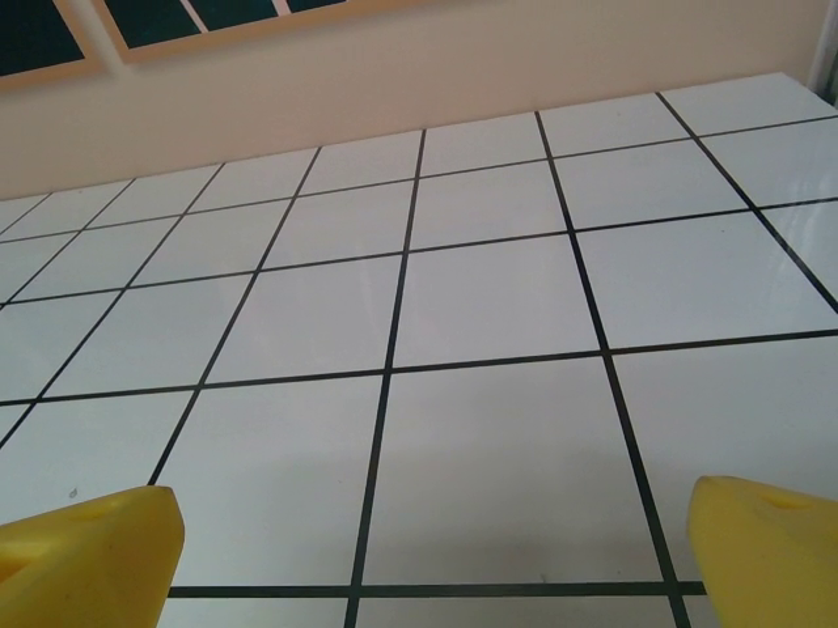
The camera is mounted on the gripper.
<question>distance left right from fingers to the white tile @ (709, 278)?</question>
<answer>right by 14.0 cm</answer>
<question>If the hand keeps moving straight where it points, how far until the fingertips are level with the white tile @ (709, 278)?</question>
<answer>16.8 cm</answer>
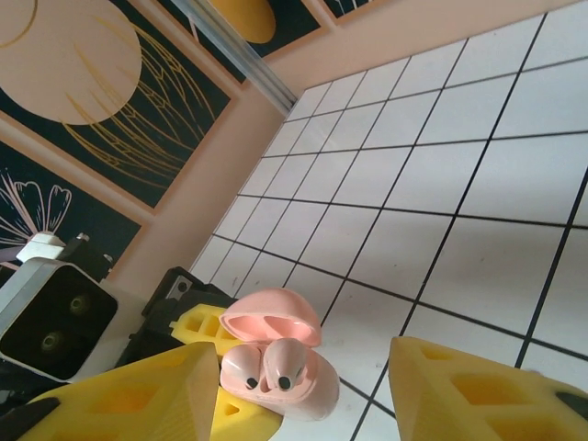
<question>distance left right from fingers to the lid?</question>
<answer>left by 1.1 cm</answer>
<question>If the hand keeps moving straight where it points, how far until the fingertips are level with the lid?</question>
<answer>3.5 cm</answer>
